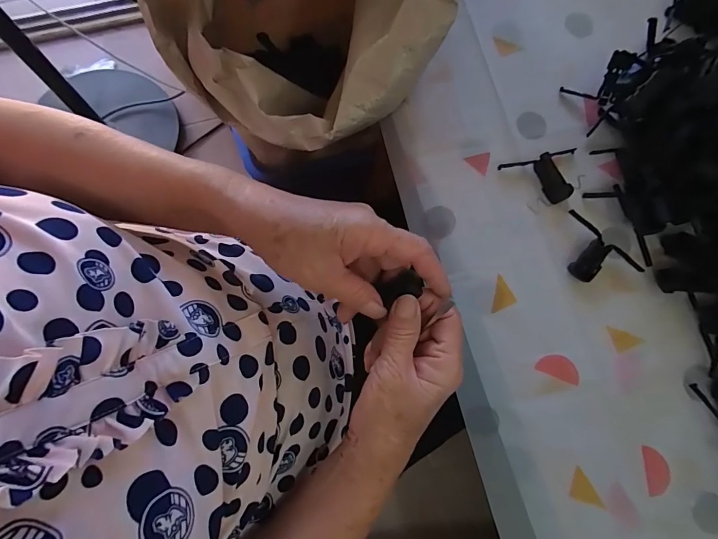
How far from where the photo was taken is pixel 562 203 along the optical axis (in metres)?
0.371

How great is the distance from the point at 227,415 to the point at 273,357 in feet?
0.182

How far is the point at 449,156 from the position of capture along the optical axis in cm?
37.7

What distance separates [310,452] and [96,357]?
0.191 meters

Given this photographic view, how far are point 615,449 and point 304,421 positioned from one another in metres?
0.267

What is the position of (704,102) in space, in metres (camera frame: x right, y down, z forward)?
(0.294, -0.142, 0.323)

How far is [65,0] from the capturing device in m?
1.073

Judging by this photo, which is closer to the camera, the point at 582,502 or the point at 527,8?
the point at 582,502

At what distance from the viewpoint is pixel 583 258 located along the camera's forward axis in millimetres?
357

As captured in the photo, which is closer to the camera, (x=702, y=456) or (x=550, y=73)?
(x=702, y=456)

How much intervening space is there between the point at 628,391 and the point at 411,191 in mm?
264

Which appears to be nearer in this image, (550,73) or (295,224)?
(295,224)

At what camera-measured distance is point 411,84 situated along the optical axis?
359 mm

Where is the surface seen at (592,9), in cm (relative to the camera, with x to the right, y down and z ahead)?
(25.7, -28.6, 41.9)

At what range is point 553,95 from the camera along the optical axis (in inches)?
15.65

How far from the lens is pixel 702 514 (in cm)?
31.9

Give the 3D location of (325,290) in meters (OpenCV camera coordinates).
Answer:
(-0.023, 0.014, 0.257)

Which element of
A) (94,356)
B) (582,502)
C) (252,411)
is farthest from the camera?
(582,502)

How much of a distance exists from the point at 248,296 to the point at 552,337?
26.8 centimetres

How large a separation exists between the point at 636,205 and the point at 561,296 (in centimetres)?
11.1

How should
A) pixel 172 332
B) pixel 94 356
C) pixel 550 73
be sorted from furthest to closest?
1. pixel 550 73
2. pixel 172 332
3. pixel 94 356

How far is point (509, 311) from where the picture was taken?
0.348 meters

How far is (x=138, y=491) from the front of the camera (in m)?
0.193
